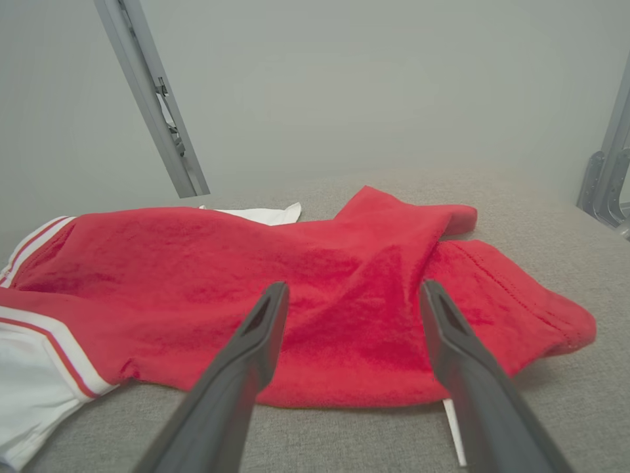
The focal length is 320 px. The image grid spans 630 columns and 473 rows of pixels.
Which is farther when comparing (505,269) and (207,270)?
(207,270)

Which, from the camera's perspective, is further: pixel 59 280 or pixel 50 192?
pixel 50 192

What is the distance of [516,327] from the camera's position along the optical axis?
0.151 meters

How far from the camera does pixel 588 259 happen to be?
0.234m

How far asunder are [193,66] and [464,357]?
754 millimetres

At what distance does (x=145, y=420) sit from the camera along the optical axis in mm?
175

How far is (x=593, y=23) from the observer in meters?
0.592

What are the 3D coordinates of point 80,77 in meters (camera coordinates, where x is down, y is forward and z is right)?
(-0.305, 0.682, -0.451)

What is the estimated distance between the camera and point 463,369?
67 mm

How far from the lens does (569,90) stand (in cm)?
65.4

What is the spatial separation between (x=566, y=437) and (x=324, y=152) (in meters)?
0.687

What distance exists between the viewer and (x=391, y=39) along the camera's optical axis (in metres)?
0.633

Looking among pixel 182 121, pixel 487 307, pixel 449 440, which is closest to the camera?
pixel 449 440

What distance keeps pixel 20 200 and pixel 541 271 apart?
1.045 metres

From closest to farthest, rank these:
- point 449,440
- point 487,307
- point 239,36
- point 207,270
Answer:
point 449,440, point 487,307, point 207,270, point 239,36

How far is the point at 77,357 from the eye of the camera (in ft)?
0.650

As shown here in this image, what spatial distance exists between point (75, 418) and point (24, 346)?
0.068 meters

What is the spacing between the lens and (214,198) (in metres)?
0.460

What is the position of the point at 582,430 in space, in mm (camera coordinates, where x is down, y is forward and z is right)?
(93, 133, 128)

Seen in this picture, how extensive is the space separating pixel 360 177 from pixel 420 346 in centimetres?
31.6

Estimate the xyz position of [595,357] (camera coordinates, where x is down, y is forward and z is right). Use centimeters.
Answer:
(6.9, 16.3, 16.2)

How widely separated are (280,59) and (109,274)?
55.1cm

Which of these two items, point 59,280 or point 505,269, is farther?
point 59,280
